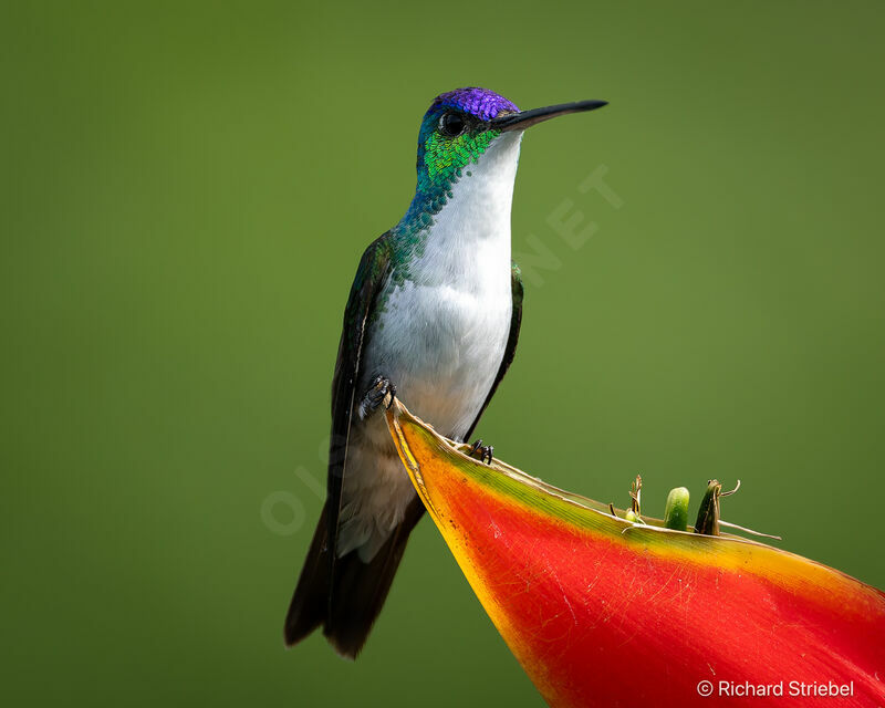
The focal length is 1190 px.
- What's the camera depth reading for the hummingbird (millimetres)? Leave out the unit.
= 165
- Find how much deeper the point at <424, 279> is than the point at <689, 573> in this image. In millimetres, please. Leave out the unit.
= 35
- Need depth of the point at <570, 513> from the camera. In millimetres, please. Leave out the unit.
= 129
